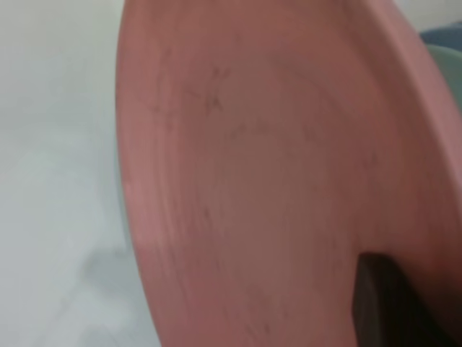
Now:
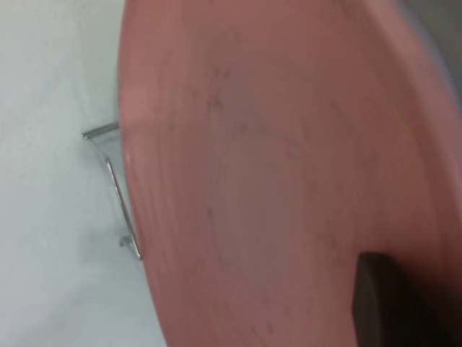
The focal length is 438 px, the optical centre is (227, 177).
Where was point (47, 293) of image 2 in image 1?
out of view
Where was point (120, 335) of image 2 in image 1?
out of view
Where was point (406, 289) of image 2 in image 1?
on the gripper
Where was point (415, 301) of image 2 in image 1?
on the gripper
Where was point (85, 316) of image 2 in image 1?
out of view
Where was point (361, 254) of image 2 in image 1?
on the gripper
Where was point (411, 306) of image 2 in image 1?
on the gripper
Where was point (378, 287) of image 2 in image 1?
on the gripper
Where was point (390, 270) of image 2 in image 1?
on the gripper
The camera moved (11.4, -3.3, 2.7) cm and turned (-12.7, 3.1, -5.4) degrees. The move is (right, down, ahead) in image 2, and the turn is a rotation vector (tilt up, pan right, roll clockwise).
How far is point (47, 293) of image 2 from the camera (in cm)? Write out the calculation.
Match in image 1: out of view, so can't triangulate
Depth: about 33.0 cm
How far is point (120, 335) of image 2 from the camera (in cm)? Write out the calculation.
Match in image 1: out of view, so can't triangulate
Depth: about 35.1 cm
